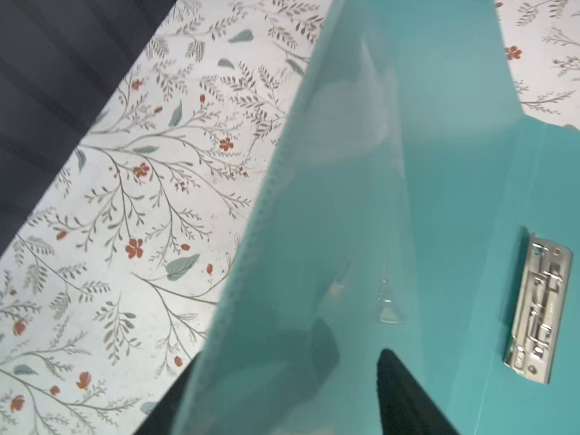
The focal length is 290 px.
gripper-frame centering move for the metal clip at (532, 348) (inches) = 6.6 right and 3.4 down
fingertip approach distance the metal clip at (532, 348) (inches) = 2.9
